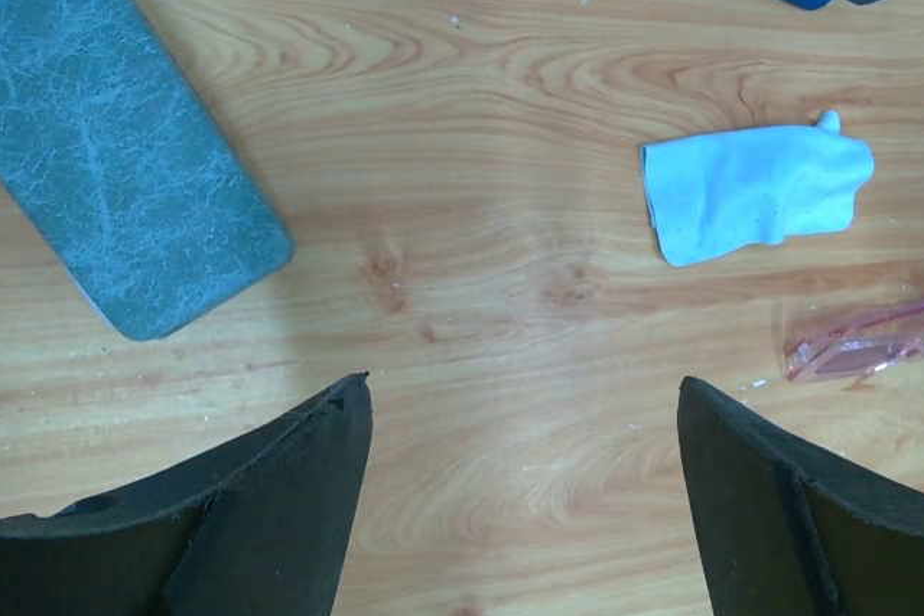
How much jaw opening does the light blue cloth at <757, 185> require? -> 60 millimeters
